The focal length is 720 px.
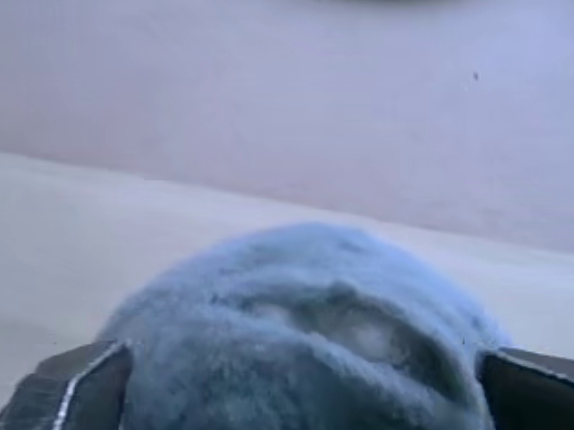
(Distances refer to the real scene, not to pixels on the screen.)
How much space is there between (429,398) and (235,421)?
0.026 meters

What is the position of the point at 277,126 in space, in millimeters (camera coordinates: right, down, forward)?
(-3, -25, 210)

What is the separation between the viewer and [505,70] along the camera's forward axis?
240 millimetres

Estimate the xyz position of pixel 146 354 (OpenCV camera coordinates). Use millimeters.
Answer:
(-19, 19, 97)

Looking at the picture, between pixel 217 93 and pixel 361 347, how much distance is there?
0.135 meters

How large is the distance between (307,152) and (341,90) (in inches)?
1.21

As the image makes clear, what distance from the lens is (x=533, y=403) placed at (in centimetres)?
8.6

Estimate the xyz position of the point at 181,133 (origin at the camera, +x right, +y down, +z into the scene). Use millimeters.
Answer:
(-30, -22, 204)

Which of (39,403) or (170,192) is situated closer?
(39,403)

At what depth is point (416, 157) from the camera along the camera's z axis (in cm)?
20.7

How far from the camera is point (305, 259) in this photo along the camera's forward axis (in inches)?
4.28

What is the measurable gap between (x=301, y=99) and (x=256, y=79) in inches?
0.63

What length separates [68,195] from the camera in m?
0.184

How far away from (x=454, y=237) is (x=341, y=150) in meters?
0.041

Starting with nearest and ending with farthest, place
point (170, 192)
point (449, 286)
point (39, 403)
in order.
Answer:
point (39, 403) < point (449, 286) < point (170, 192)

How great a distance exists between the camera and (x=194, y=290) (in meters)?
0.106

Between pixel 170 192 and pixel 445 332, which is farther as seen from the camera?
pixel 170 192

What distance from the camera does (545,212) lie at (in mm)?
198

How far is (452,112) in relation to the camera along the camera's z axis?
0.223 meters

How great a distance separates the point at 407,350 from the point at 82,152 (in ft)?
0.417

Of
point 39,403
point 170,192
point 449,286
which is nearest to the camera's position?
point 39,403

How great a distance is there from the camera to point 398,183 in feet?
0.656

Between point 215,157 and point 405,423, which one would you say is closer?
point 405,423
